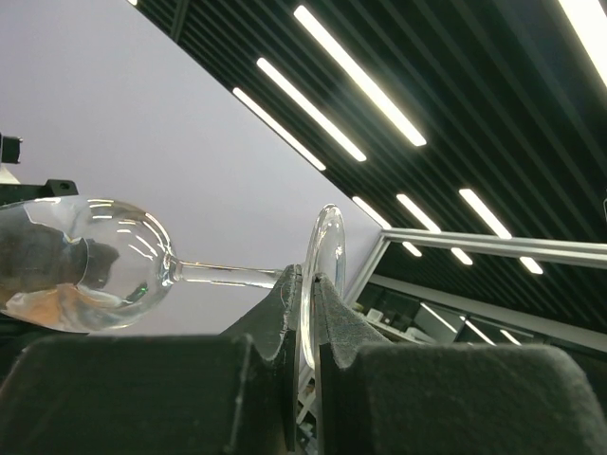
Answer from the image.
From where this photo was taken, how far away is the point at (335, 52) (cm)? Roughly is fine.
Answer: 234 cm or so.
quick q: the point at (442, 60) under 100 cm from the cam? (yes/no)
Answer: No.
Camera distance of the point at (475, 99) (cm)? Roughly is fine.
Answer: Its depth is about 214 cm.
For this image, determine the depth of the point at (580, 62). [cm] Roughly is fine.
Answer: Somewhere near 166 cm.
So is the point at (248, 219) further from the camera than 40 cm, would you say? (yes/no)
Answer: Yes.
